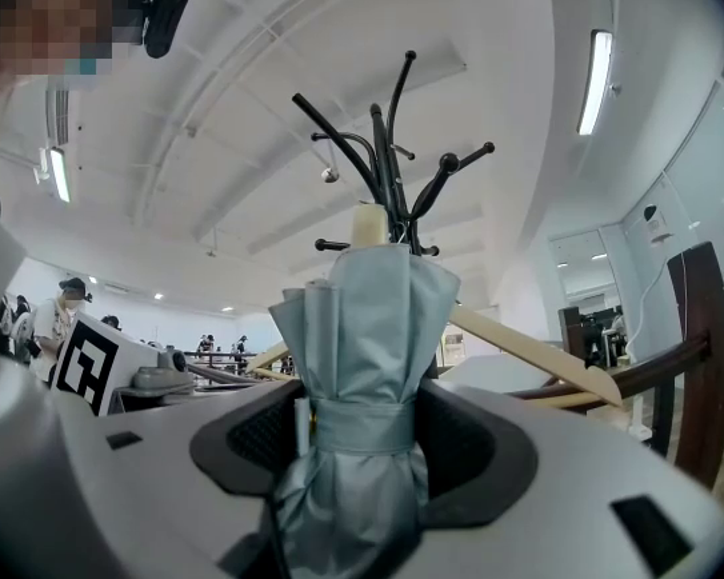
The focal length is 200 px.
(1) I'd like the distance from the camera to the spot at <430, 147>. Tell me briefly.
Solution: Close to 2.44m.
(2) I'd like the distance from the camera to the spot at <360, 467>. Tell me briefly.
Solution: Close to 0.08m.
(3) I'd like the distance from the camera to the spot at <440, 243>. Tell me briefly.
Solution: Close to 4.51m.
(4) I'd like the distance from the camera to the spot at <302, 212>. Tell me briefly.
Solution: Close to 3.63m.
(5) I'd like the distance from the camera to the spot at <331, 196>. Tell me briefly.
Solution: Close to 3.33m.
